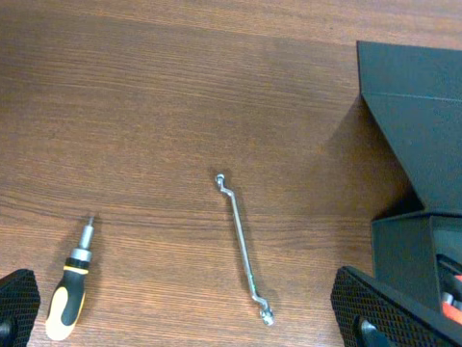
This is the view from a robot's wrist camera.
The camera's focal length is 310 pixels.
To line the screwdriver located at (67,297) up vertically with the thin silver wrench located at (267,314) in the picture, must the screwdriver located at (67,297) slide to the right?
Yes.

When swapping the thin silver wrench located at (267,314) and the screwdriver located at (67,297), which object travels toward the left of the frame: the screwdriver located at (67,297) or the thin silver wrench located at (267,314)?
The thin silver wrench.

